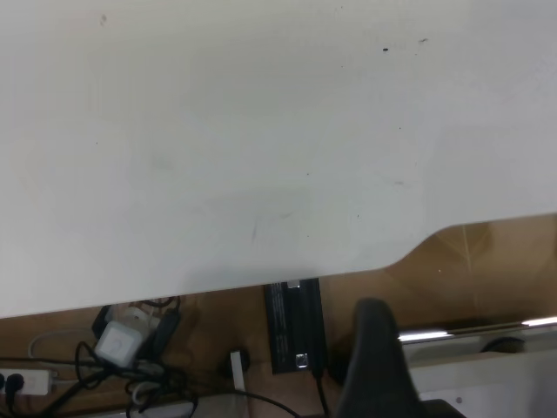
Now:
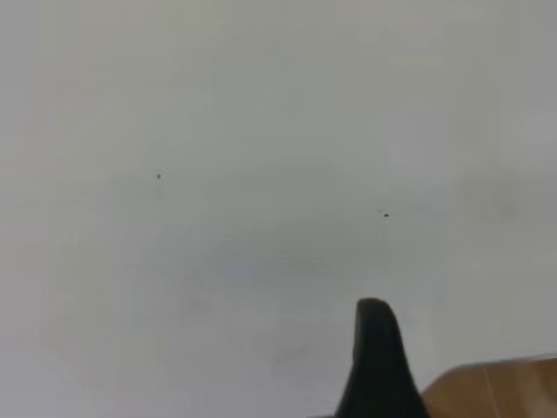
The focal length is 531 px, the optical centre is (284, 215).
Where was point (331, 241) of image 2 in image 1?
[319, 89]
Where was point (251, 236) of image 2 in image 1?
[225, 82]
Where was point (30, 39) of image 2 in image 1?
out of view
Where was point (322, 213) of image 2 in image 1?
[309, 53]
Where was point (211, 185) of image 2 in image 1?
[171, 13]
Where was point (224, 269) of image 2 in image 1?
[194, 123]
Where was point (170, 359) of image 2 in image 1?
[140, 225]
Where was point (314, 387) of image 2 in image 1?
[297, 254]
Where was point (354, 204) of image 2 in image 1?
[348, 40]
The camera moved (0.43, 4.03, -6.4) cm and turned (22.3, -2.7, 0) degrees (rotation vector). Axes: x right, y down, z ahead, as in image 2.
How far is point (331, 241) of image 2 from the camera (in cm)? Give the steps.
Match in image 1: (319, 89)
Lens distortion: small
With the camera's turn undone = (319, 89) rotated by (-22.3, 2.7, 0) degrees = (344, 299)
Parallax in y = 299 − 241 = 58 px
Pixels from centre = 299 − 215 = 84 px
Depth = (focal length × move down − pixels from centre × move ahead) ÷ parallax = (531 × 4.03 − 84 × (-6.4)) ÷ 58 = (2139.93 − (-537.6)) ÷ 58 = 2677.53 ÷ 58 = 46.2 cm
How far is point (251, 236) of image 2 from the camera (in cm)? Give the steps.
Match in image 1: (225, 82)
Lens distortion: small
With the camera's turn undone = (225, 82) rotated by (-22.3, 2.7, 0) degrees = (251, 292)
Parallax in y = 292 − 236 = 56 px
Pixels from centre = 292 − 215 = 77 px
Depth = (focal length × move down − pixels from centre × move ahead) ÷ parallax = (531 × 4.03 − 77 × (-6.4)) ÷ 56 = (2139.93 − (-492.8)) ÷ 56 = 2632.73 ÷ 56 = 47.0 cm
